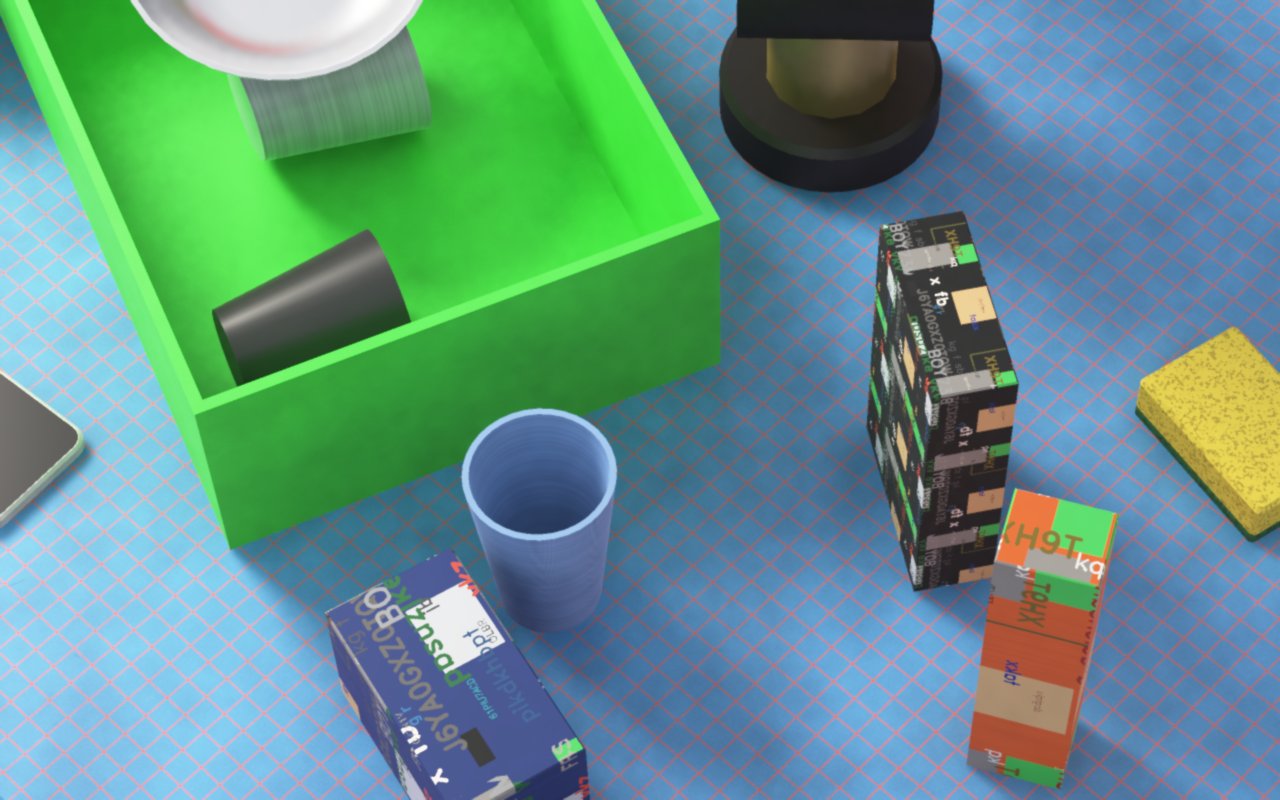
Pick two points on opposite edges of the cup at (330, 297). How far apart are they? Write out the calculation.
Real span ≈ 8.8 cm
Edges: (219, 339), (392, 274)
Apparent span = sqrt((392 - 219)^2 + (339 - 274)^2) = 185 px
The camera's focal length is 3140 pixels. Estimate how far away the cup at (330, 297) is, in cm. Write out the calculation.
Distance from the camera = focal length * real span / apparent span = 3140 * 8.8 / 185 = 149.4 cm
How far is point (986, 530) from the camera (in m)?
1.45
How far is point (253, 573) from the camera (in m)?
1.50
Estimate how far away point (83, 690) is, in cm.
147.2
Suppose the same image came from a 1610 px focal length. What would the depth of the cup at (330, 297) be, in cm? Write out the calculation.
Distance from the camera = focal length * real span / apparent span = 1610 * 8.8 / 185 = 76.6 cm
